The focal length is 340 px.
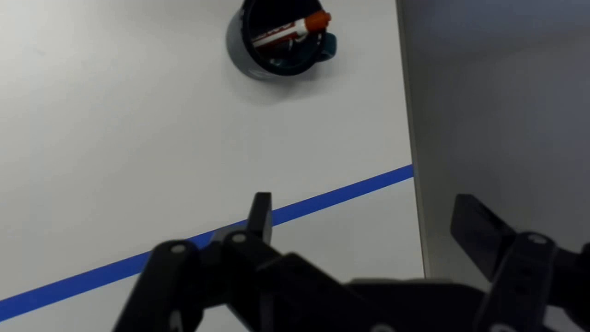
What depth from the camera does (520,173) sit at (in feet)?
3.406

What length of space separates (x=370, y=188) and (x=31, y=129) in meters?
0.454

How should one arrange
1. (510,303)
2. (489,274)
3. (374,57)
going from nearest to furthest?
1. (510,303)
2. (489,274)
3. (374,57)

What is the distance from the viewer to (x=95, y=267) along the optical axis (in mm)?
405

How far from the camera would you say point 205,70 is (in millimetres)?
426

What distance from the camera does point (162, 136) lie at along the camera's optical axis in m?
0.415

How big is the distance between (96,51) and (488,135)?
1.115 meters

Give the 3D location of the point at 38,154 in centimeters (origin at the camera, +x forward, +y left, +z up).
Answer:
(36.8, 28.1, 1.4)

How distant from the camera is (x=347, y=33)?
0.499 metres

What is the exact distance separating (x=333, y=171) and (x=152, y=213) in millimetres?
261

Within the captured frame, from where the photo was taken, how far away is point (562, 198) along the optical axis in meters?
0.945

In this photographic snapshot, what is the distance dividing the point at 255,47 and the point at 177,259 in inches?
13.49

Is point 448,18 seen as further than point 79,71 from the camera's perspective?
Yes

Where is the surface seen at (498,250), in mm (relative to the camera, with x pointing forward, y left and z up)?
(125, -75, -31)

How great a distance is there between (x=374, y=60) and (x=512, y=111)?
714mm

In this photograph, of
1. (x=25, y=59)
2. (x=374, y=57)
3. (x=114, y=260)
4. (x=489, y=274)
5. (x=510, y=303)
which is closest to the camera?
(x=510, y=303)

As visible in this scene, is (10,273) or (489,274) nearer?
(489,274)

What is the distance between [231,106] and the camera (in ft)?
1.461

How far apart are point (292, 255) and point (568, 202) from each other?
112.5 cm

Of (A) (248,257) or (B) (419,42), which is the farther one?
(B) (419,42)

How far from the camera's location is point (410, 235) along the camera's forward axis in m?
0.599

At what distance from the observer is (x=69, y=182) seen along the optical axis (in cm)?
38.3

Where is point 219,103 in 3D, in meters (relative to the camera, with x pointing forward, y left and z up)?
(0.438, 0.101, 0.083)
